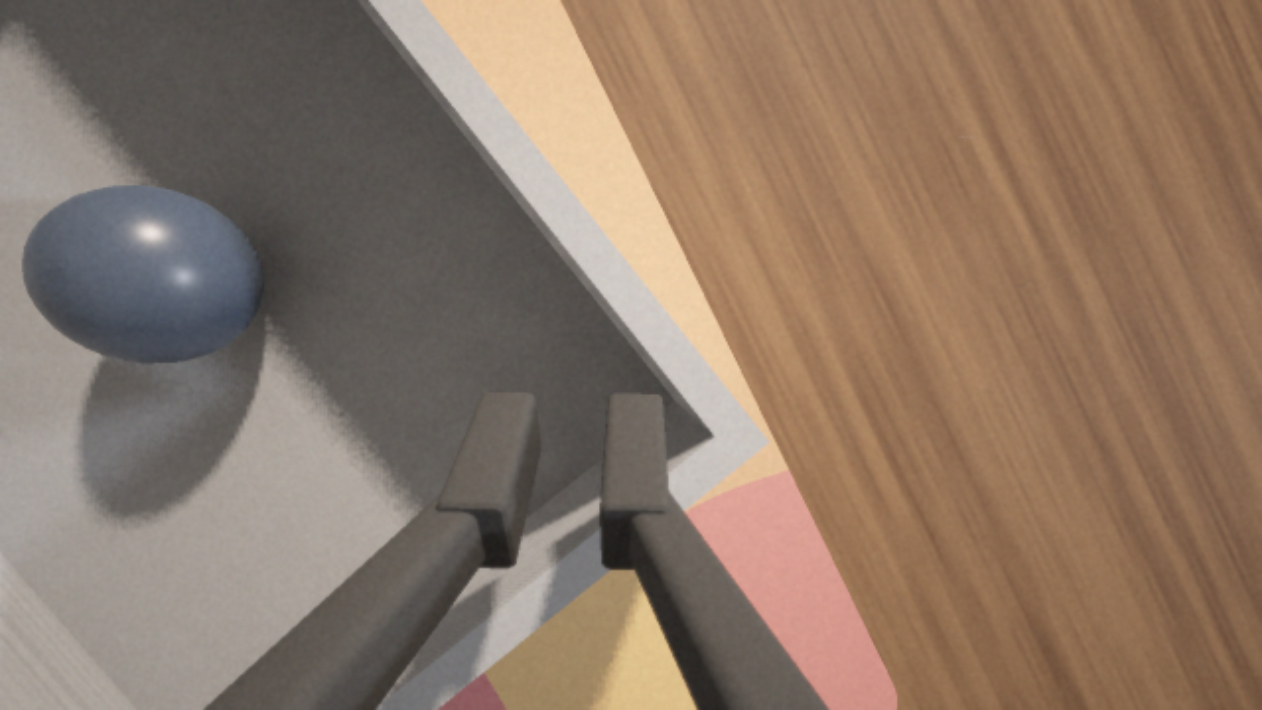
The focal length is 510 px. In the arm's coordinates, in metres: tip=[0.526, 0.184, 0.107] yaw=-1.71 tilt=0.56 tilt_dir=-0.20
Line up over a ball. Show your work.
Ball: pixel (142, 275)
Spot straight below the gripper: (590, 389)
Gap right in the picture ≈ -0.094 m
Gap up in the picture ≈ 0.027 m
Picture right, in the arm's axes = (cos(yaw), sin(yaw)) = (cos(-1.71), sin(-1.71)) = (-0.139, -0.990)
Picture up, in the arm's axes = (-sin(yaw), cos(yaw)) = (0.990, -0.139)
Move = gap right · picture right + gap up · picture up = -0.094 · (-0.139, -0.990) + 0.027 · (0.990, -0.139) = (0.040, 0.089) m
Target = tip + move = (0.526, 0.184) + (0.040, 0.089) = (0.566, 0.273) m
Distance to move = √(0.040² + 0.089²) = 0.098 m
Already lined up (within 0.02 m)? 0.098 ≥ 0.02, so no
